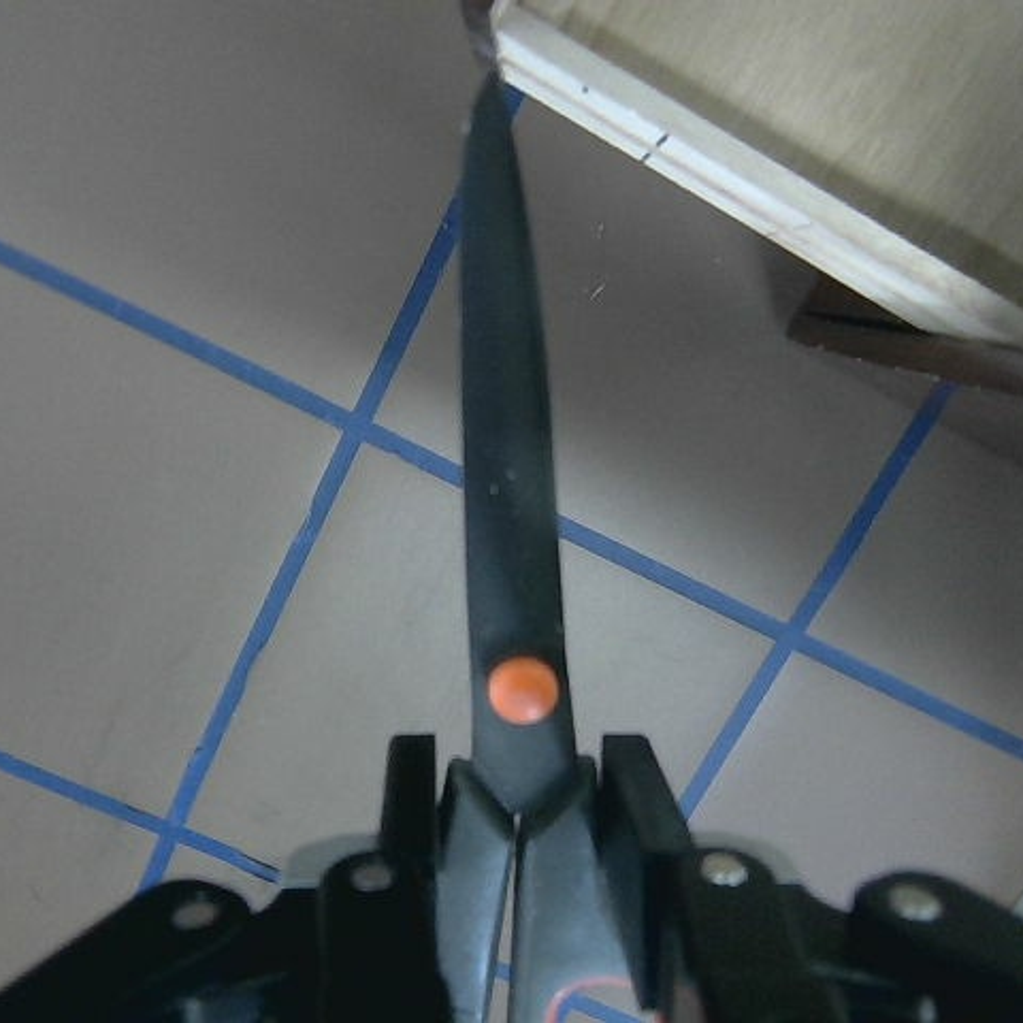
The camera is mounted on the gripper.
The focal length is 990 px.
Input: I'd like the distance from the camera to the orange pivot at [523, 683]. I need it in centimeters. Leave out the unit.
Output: 14.0
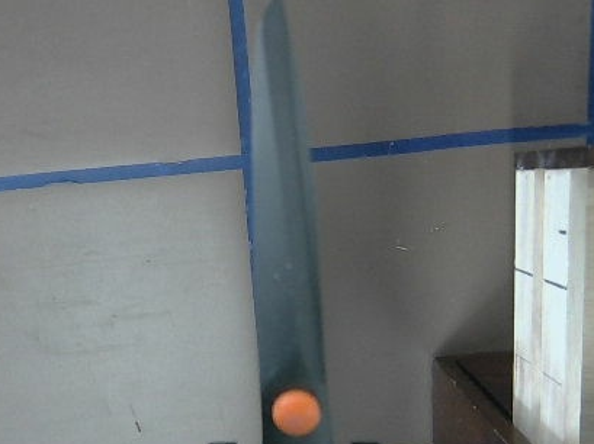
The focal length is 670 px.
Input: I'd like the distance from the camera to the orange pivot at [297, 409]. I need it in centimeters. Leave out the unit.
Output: 14.2
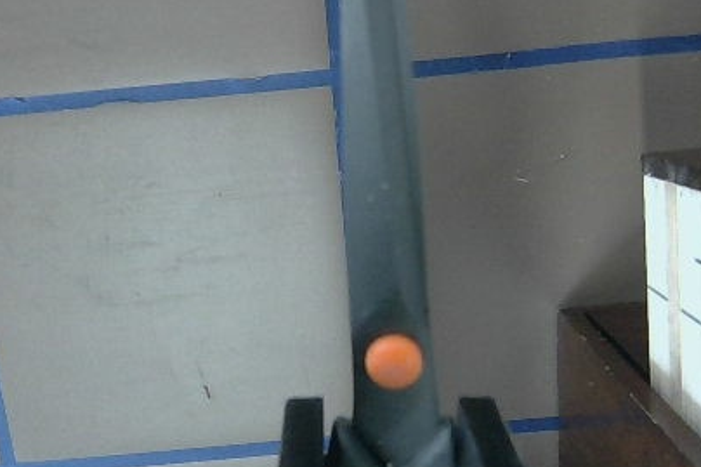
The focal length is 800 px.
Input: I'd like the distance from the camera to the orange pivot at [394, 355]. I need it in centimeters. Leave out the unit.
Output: 14.3
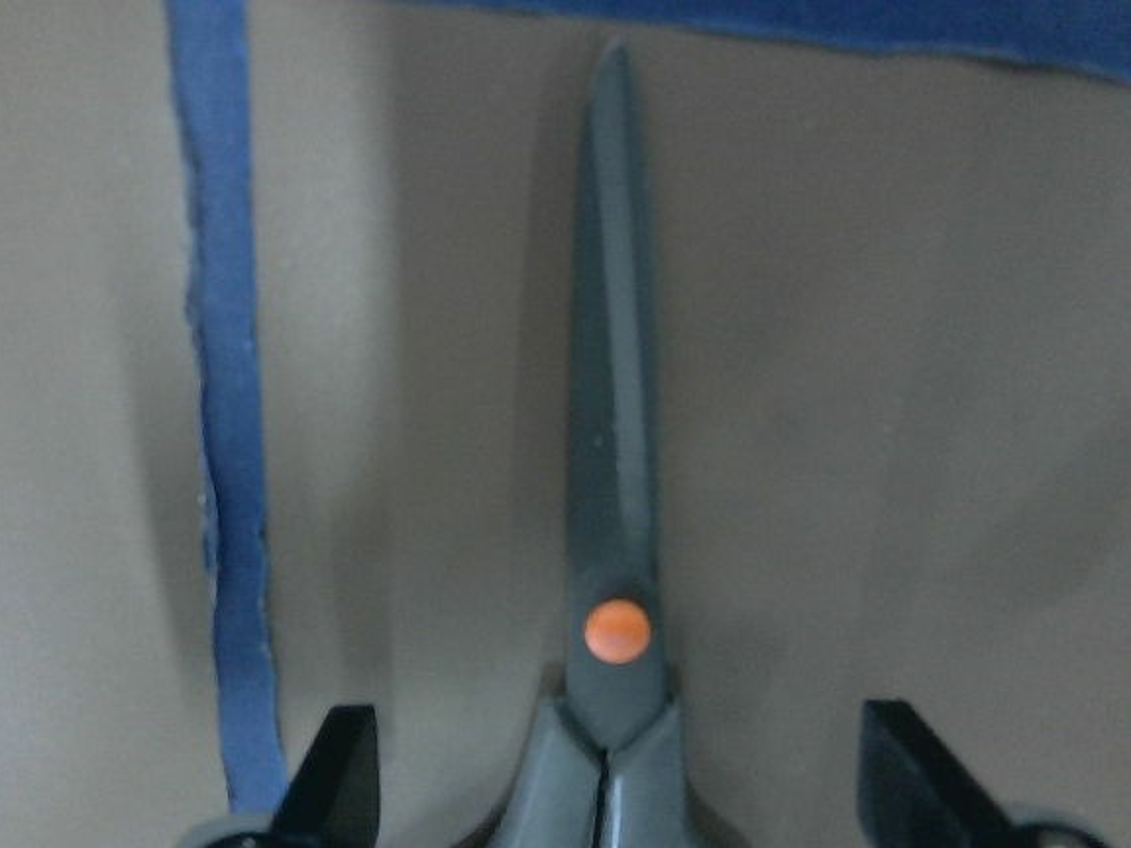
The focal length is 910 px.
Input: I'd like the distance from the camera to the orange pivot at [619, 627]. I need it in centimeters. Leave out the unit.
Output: 14.1
